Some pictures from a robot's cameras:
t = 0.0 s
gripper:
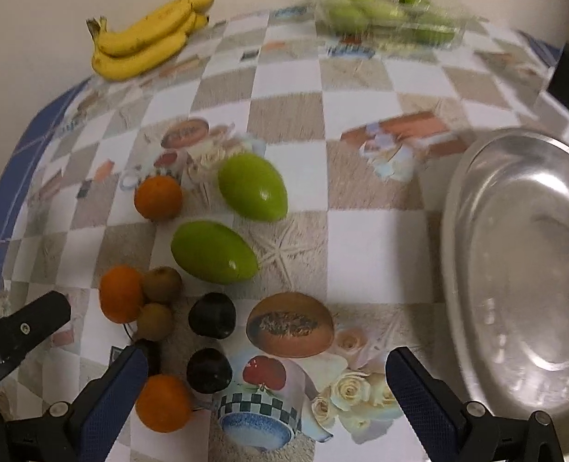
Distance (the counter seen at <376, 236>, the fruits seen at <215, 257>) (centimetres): 10.1
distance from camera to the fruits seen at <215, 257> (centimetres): 15.9
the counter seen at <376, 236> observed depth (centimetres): 17.5
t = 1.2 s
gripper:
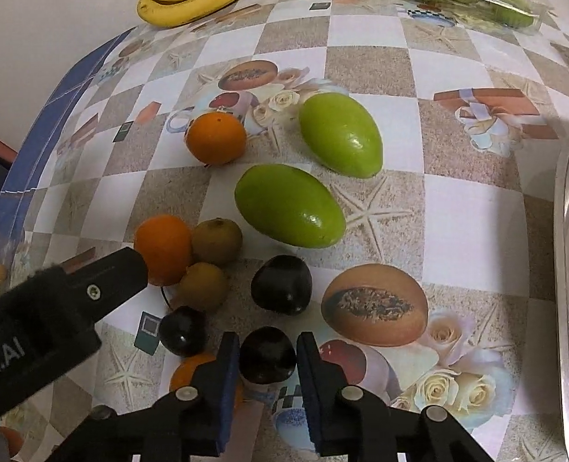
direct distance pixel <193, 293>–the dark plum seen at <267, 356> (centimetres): 5.1
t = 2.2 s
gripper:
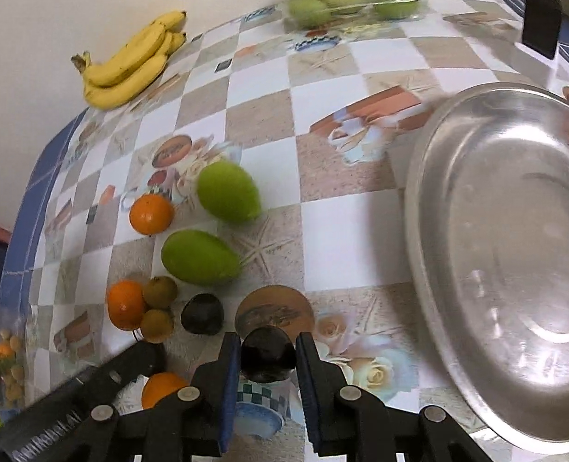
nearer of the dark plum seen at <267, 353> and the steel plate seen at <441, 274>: dark plum
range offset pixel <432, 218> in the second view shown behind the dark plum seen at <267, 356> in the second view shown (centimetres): 2.4
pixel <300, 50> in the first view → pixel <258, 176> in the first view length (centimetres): 20.8
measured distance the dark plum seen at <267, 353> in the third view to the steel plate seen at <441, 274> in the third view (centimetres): 10.6
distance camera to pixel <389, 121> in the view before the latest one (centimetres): 16.3
